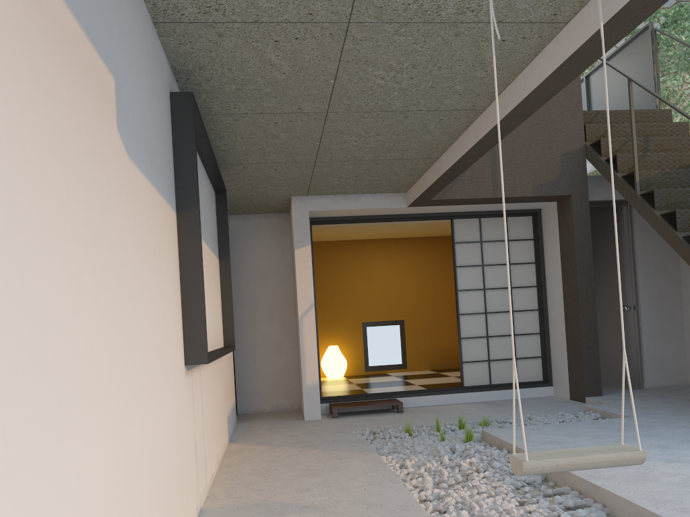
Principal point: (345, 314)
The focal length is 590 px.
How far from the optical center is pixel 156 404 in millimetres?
2077

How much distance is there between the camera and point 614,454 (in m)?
2.10

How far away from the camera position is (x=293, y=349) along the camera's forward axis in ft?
21.6

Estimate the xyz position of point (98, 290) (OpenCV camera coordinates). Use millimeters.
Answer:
(-605, -59, 1457)

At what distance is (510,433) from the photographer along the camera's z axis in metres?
4.21

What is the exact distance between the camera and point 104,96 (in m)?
1.63

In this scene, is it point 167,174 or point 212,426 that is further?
point 212,426

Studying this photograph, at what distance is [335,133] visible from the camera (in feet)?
13.1

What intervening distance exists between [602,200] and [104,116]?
5703 millimetres

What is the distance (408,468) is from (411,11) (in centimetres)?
259

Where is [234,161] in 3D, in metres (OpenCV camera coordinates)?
(-0.83, -1.16, 4.49)

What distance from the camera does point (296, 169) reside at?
4819 millimetres

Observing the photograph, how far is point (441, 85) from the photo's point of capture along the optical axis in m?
3.28

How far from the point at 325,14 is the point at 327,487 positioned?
2.37 m

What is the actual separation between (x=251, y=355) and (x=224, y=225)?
7.11 feet

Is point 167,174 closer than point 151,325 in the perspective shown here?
No

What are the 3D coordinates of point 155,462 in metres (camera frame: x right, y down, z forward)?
(-0.64, 0.50, 2.01)

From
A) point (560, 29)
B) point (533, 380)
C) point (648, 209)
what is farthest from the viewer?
point (533, 380)

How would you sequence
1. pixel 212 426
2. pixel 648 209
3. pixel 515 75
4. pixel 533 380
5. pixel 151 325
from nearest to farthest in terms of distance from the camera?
pixel 151 325 < pixel 515 75 < pixel 212 426 < pixel 648 209 < pixel 533 380

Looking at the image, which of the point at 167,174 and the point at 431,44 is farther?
the point at 431,44

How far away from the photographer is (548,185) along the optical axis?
19.0ft

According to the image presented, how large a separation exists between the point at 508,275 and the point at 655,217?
11.1 feet

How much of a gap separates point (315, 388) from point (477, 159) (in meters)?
2.67
